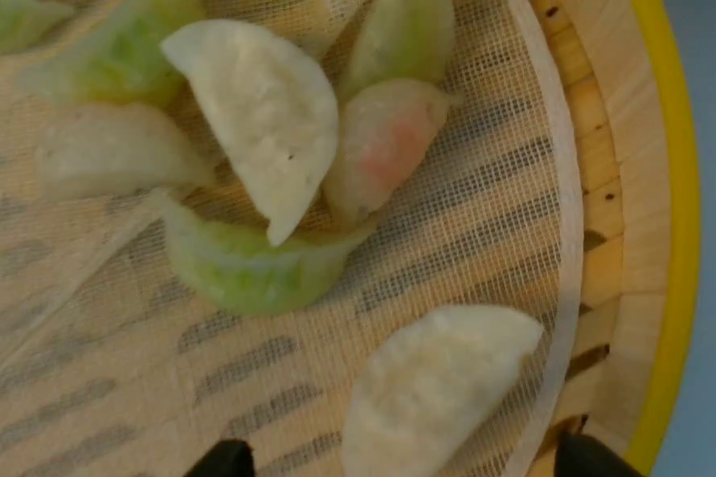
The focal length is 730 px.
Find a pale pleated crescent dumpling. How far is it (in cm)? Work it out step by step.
Location: (425, 402)
Endpoints: (345, 476), (505, 307)
Span in pixels = √((505 − 345)² + (476 − 307)²) = 233 px
Actual span ≈ 6.3 cm
Distance from the camera = focal length × actual span / span in pixels = 730 × 6.3 / 233 = 19.7 cm
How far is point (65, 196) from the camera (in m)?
0.203
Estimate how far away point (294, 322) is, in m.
0.204
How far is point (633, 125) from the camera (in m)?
0.181
